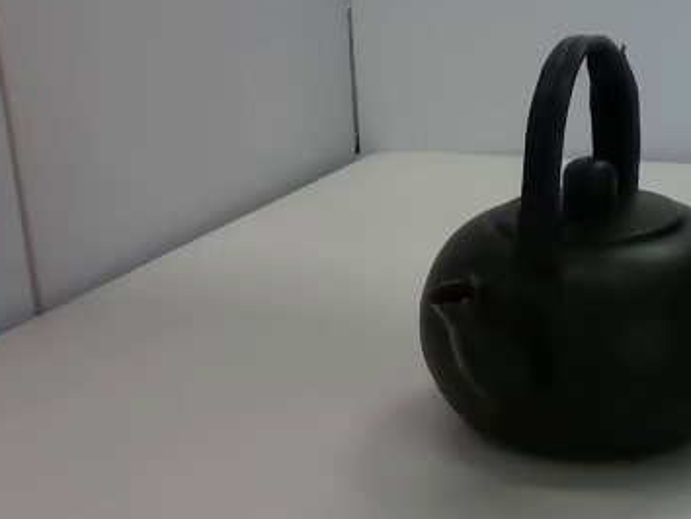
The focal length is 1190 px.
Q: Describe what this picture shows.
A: A black teapot with an arched top handle and a short spout sits on a white surface, with pale walls or panels behind it.
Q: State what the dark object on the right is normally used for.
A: It is normally used for brewing and pouring tea.
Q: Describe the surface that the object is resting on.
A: A smooth, plain white surface
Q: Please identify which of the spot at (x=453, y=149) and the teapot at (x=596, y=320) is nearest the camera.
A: The teapot at (x=596, y=320)
